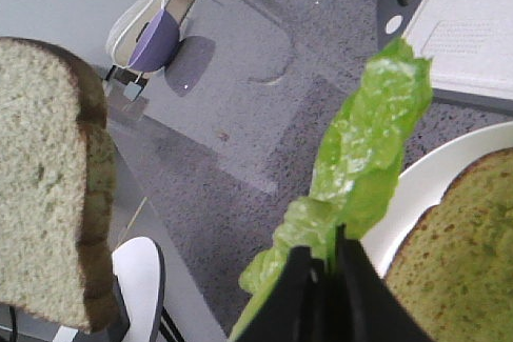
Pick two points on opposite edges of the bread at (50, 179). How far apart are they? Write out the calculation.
Real span ≈ 13.4 cm
Edge pixels: (50, 45), (50, 320)
Span in pixels = 320 − 45 = 275 px
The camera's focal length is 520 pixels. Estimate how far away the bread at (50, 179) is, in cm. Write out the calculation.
Distance = focal length × real span / span in pixels = 520 × 13.4 / 275 = 25.3 cm
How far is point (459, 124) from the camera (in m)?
0.281
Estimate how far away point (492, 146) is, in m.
0.233
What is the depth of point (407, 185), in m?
0.260
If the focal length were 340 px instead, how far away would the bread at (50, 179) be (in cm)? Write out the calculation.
Distance = focal length × real span / span in pixels = 340 × 13.4 / 275 = 16.6 cm
